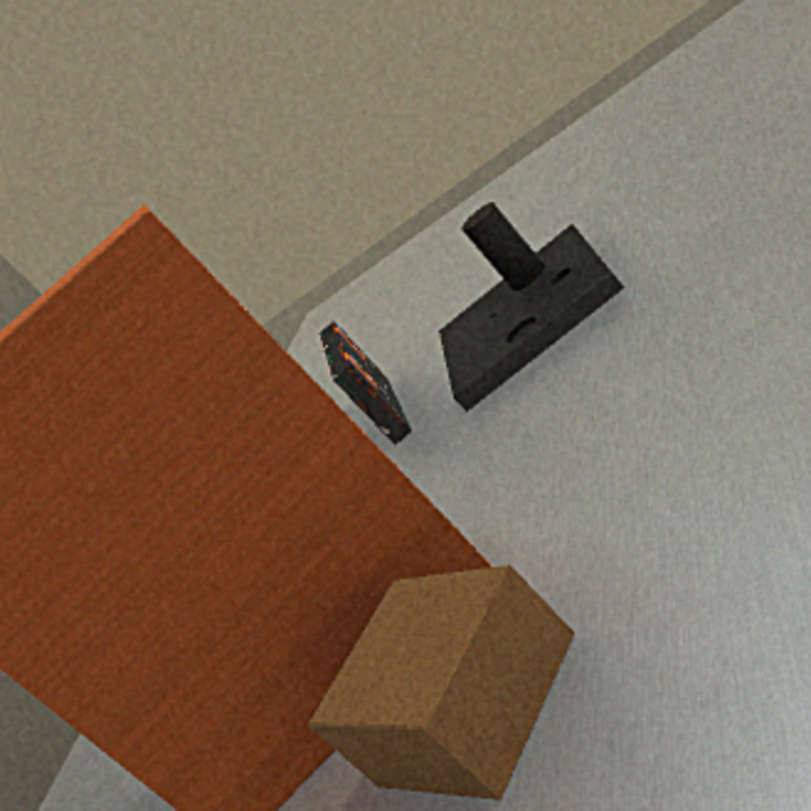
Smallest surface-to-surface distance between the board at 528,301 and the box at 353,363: 3.6cm
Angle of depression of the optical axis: 19°
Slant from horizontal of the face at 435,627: 0°
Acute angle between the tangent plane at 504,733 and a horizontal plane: 90°
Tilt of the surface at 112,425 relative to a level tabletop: 90°
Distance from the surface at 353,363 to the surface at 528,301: 10.4cm
